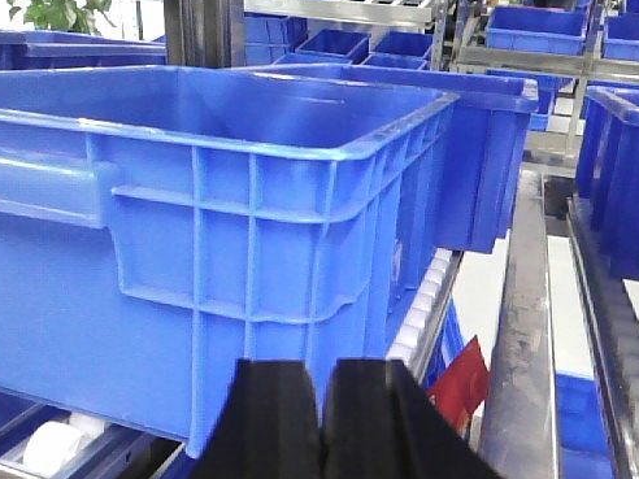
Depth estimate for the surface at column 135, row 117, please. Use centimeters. 63.9 centimeters
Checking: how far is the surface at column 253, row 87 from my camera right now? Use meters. 0.679 meters
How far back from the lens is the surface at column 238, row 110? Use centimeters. 69.2 centimeters
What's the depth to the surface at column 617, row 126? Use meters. 0.712 meters
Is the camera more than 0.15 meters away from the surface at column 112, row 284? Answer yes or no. yes
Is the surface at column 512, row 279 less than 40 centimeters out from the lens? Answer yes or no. no
